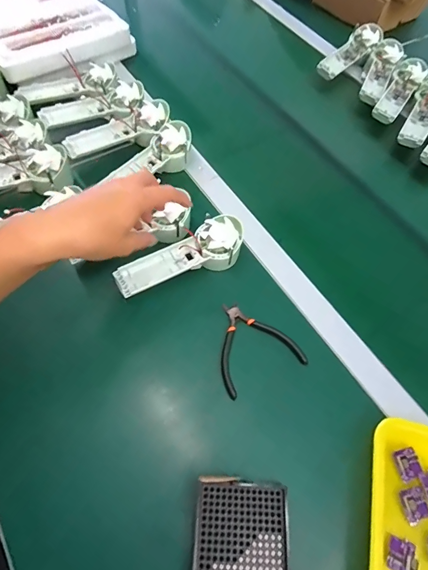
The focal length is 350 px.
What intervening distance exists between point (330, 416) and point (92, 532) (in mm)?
343

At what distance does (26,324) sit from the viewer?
449 millimetres

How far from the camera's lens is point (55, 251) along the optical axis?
30.3 centimetres

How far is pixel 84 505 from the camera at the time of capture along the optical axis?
46.0 cm

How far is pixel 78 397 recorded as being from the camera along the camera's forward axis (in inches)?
19.33

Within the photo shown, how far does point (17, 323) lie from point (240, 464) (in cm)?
35.2

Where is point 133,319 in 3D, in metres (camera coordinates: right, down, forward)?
(-0.120, 0.051, 0.513)

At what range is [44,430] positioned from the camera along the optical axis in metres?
0.47

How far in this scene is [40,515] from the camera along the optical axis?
0.44 m

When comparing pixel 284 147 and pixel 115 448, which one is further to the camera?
pixel 284 147

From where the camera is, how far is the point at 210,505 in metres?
0.34

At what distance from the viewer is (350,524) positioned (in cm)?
37.3

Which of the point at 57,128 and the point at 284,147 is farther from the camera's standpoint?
the point at 284,147

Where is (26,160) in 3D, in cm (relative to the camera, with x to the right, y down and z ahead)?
(-27.3, -18.1, 50.5)

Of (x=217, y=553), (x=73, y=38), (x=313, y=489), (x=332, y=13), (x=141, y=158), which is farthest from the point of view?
(x=332, y=13)

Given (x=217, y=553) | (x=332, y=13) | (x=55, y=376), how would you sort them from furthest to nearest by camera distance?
1. (x=332, y=13)
2. (x=55, y=376)
3. (x=217, y=553)

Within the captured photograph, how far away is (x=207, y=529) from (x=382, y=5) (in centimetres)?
99.9

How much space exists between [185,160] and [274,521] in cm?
49.3

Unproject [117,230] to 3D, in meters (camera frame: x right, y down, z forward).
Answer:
(-0.092, -0.053, 0.331)

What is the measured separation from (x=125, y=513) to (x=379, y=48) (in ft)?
3.02

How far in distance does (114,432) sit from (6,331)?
0.671 feet

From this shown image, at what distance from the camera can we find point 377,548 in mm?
317

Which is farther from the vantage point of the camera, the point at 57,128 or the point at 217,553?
the point at 57,128
